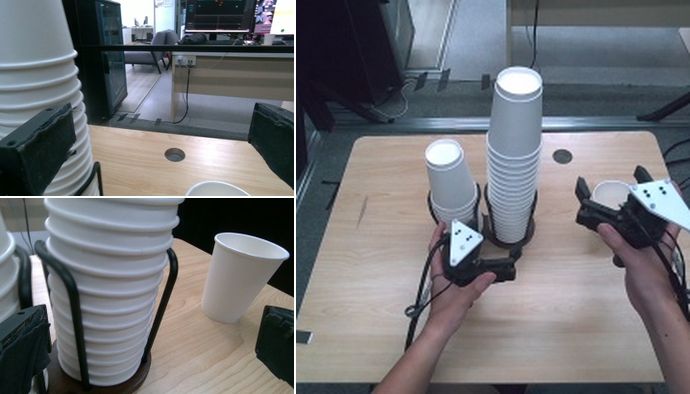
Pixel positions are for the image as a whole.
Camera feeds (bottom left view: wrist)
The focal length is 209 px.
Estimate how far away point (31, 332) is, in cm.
7.4
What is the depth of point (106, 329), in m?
0.15
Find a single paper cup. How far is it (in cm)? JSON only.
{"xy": [239, 274], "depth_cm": 25.6}
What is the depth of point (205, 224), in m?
1.26
